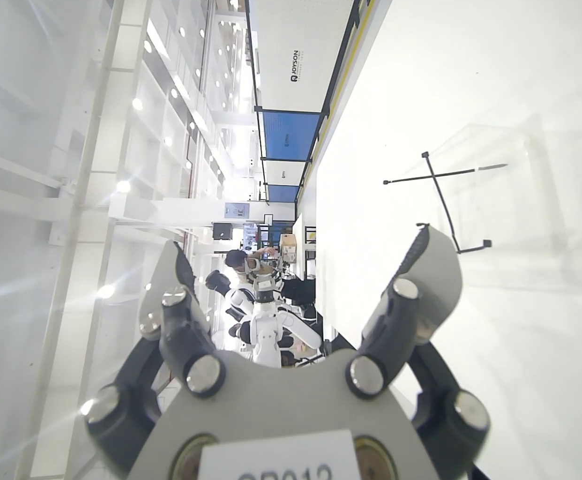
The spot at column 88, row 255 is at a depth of 328 cm.
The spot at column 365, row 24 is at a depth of 177 cm.
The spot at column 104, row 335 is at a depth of 393 cm.
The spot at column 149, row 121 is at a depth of 404 cm.
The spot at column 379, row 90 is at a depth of 35 cm.
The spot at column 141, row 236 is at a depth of 428 cm.
